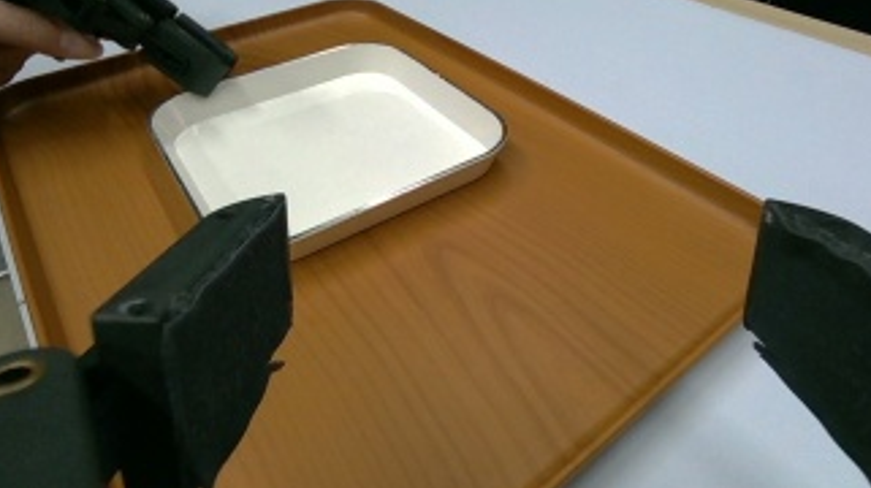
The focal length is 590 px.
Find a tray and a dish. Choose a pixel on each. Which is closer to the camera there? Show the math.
Tray: at (620, 223), depth ≈ 26.9 cm
Dish: at (335, 128), depth ≈ 33.3 cm
Comparison: 26.9 < 33.3
Closer: tray
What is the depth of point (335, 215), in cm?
27.5
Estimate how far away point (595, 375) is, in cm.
20.6
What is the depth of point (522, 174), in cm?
29.8
